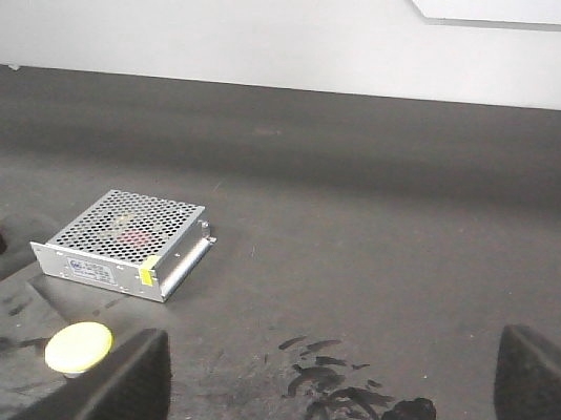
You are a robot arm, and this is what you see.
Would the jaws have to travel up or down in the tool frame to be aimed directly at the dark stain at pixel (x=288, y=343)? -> Down.
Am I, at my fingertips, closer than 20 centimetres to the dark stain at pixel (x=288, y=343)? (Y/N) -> N.
